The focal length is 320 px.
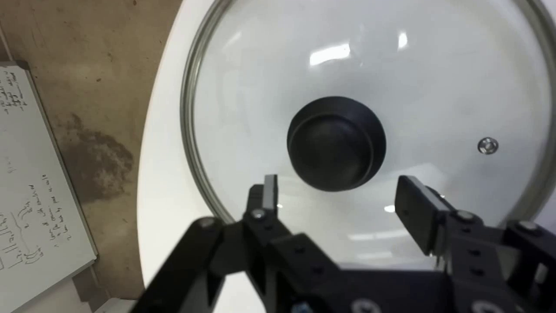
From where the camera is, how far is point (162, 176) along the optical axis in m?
0.296

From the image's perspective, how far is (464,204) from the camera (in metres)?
0.216

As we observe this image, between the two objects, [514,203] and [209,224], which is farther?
[514,203]

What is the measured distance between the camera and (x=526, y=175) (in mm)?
199

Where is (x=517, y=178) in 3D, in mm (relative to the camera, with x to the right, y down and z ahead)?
(150, 13, 201)

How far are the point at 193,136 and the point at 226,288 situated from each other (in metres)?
0.153

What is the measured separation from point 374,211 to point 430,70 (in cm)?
10.5

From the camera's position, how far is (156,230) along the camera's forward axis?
0.319 meters

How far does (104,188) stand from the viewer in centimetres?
137.4

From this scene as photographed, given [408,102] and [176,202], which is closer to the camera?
[408,102]

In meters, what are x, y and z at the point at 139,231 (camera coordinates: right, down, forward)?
(-0.145, 0.075, 0.328)

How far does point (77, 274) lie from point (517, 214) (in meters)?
1.754

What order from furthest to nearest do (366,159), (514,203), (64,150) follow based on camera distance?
(64,150), (514,203), (366,159)

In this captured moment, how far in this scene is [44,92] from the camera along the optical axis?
1310mm

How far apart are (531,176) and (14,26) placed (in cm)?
168.3

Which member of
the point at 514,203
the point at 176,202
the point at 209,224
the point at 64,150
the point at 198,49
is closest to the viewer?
the point at 209,224

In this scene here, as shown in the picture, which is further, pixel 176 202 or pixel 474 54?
pixel 176 202

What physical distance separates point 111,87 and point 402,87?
124.3cm

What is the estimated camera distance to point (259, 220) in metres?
0.119

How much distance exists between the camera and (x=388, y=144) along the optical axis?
221mm

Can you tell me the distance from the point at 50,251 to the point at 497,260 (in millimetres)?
1642

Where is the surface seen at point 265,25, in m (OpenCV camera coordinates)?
(-0.010, -0.093, 0.224)

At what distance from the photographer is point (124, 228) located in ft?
4.633
